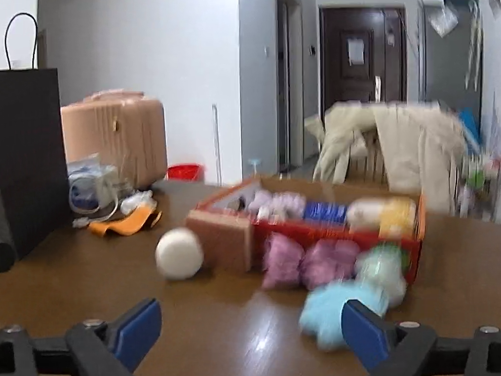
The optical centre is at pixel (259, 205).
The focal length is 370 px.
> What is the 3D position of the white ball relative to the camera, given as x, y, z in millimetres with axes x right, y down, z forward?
(-98, 45, 471)
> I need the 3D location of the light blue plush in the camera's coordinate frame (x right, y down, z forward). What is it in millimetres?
(77, 91, 359)
